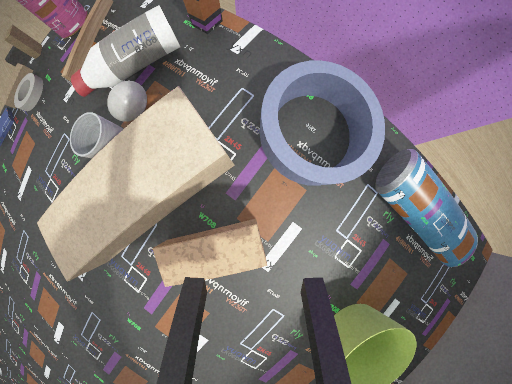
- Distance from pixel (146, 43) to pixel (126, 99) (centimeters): 5.6
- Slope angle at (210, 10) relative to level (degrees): 90
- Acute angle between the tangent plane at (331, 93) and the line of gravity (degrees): 0
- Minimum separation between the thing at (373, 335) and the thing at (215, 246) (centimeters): 9.6
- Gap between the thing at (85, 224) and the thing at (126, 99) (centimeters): 3.3
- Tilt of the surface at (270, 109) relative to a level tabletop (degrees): 0
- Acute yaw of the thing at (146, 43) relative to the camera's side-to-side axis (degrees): 27
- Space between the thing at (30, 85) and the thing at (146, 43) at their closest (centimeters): 10.2
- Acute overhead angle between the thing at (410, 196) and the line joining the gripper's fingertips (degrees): 39
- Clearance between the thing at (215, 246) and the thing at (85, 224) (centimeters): 1.9
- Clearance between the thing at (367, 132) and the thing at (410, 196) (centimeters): 2.5
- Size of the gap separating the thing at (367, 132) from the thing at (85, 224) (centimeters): 2.9
